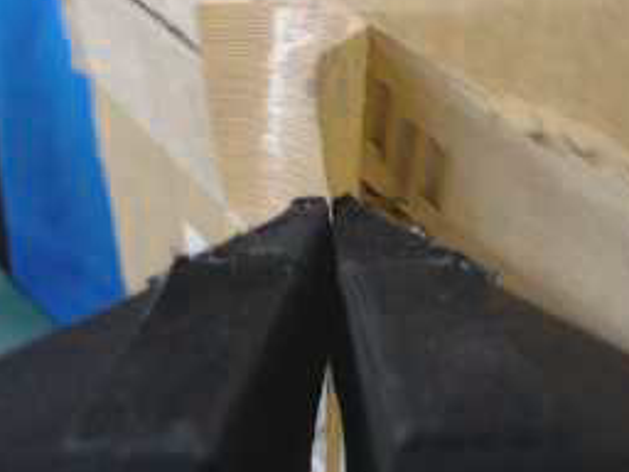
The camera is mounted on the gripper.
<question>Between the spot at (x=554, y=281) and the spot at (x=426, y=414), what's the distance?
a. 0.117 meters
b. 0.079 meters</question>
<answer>b</answer>
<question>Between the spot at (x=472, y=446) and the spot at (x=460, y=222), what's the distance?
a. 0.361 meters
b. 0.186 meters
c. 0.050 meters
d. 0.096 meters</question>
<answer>d</answer>
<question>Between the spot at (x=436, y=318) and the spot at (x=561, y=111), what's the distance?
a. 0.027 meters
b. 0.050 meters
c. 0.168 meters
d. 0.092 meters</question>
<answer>b</answer>
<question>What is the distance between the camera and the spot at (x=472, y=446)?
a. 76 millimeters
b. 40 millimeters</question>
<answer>a</answer>
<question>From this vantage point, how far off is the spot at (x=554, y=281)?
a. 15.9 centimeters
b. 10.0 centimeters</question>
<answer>a</answer>
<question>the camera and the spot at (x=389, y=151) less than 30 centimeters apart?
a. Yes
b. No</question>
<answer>a</answer>
